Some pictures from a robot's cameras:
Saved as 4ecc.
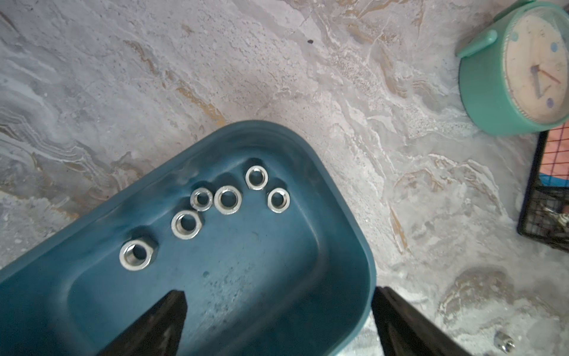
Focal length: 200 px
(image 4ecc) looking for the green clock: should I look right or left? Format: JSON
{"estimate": "right"}
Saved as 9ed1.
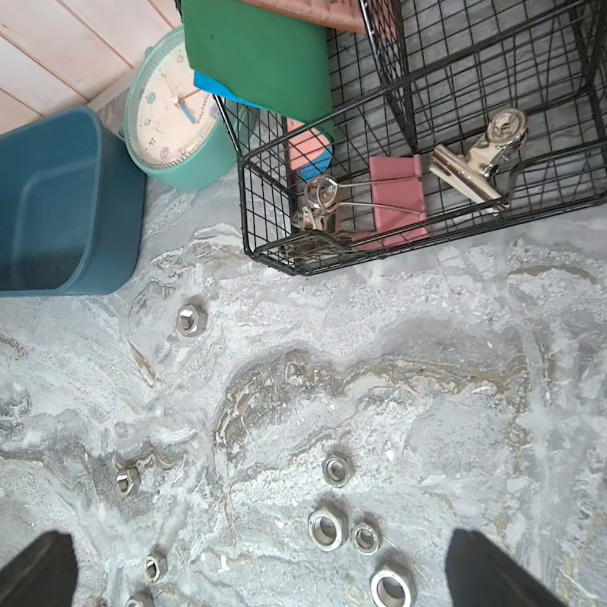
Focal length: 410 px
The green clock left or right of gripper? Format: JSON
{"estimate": "left"}
